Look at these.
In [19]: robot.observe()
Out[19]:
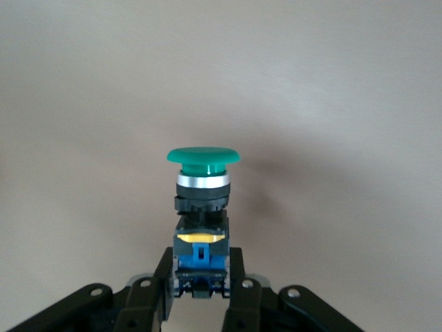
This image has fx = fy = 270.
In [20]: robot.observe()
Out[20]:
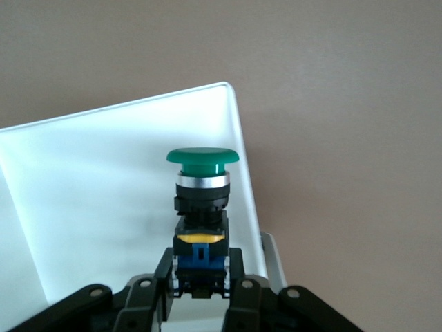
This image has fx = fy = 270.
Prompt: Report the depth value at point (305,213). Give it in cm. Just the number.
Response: 34.8

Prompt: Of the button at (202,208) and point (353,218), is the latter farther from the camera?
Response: Yes.

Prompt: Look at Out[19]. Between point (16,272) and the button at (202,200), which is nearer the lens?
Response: button at (202,200)

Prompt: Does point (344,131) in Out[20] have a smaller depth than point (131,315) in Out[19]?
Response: No.

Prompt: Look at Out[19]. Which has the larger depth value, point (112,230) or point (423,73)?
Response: point (112,230)

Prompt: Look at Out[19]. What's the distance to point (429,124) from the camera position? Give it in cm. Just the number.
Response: 24.1

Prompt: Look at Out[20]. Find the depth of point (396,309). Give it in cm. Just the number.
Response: 36.9

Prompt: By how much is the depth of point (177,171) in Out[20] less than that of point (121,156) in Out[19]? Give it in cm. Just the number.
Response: 5.5

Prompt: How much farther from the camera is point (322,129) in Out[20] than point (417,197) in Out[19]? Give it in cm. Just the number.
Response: 7.0

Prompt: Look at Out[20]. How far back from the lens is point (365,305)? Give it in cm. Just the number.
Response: 37.1

